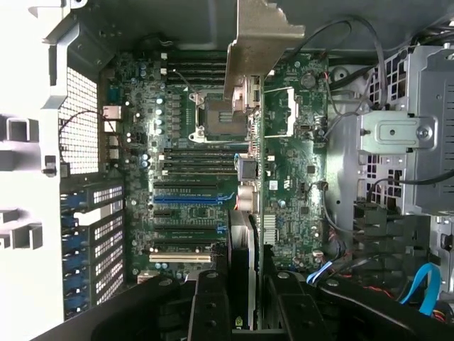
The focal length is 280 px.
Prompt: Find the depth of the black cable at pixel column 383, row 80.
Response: ~31.0 cm.

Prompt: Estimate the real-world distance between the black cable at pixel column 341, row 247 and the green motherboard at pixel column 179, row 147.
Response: ~27.3 cm.

